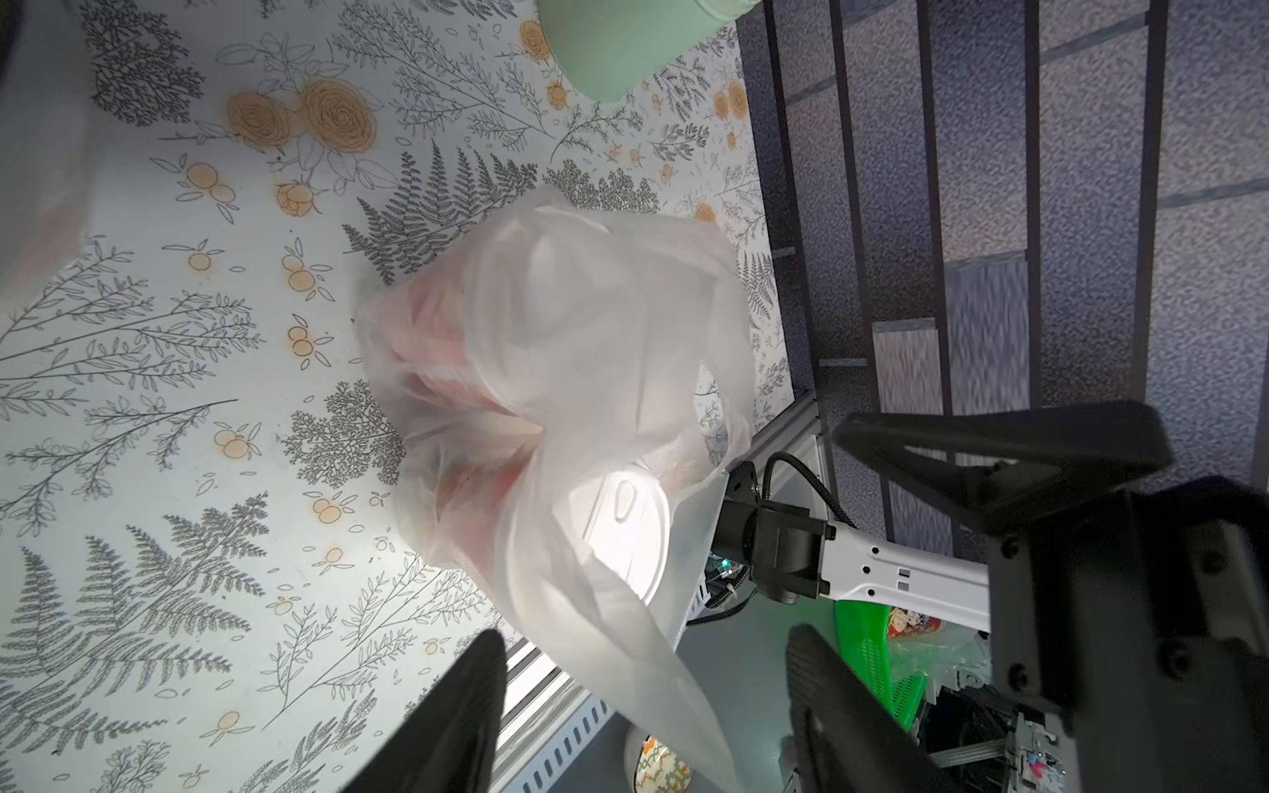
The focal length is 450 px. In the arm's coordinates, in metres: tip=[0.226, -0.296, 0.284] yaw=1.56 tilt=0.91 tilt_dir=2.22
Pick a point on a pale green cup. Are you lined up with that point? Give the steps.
Pale green cup: at (615, 39)
Going straight down, the gripper lands at: (342, 491)
Offset right in the image: about 0.153 m
Offset up in the image: about 0.312 m
Image right, in the arm's axes = (cos(yaw), sin(yaw)) = (cos(1.56), sin(1.56)) = (0.011, 1.000)
Image up, in the arm's axes = (-sin(yaw), cos(yaw)) = (-1.000, 0.011)
Move = offset right * image right + offset up * image up = 0.153 * (0.011, 1.000) + 0.312 * (-1.000, 0.011) = (-0.310, 0.156) m
Target = tip + move = (0.226, -0.296) + (-0.310, 0.156) = (-0.084, -0.140) m
Distance to move = sqrt((-0.310)^2 + 0.156^2) = 0.347 m
Lined up (within 0.02 m)? 0.347 >= 0.02, so no
